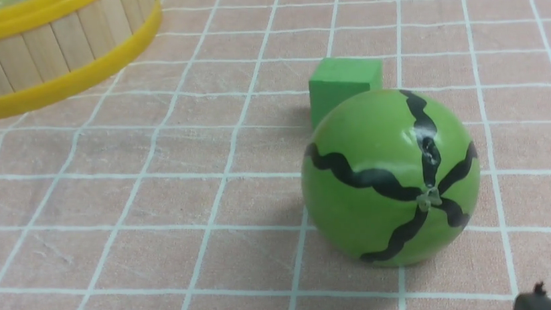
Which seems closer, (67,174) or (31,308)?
(31,308)

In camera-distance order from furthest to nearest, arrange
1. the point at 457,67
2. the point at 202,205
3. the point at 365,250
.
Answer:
the point at 457,67
the point at 202,205
the point at 365,250

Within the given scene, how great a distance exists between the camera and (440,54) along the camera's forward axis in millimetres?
404

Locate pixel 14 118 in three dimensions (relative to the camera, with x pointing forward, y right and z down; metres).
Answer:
(0.414, -0.172, -0.023)

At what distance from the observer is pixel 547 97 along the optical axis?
0.354 m

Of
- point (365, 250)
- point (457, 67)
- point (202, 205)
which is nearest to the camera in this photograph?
point (365, 250)

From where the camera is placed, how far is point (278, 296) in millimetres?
273

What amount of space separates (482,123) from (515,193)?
2.29 inches

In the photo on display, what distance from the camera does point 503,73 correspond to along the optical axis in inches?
14.85

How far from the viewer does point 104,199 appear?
1.121ft

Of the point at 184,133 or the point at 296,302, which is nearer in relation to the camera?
the point at 296,302

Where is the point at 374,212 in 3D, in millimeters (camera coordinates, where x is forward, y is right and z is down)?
(236, 39, 23)

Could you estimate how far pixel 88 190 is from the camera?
0.349 m

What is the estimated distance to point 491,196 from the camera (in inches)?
11.86

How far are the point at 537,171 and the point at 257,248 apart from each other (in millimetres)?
151

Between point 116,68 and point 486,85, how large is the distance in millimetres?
251

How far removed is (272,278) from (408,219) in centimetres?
7.8

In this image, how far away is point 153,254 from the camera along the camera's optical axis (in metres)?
0.304

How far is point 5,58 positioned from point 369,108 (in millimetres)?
257

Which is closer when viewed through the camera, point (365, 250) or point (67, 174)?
point (365, 250)

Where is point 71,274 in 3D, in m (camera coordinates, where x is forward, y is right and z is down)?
(0.303, -0.100, 0.059)

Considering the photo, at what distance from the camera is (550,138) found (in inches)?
12.88

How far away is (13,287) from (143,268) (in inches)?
2.54
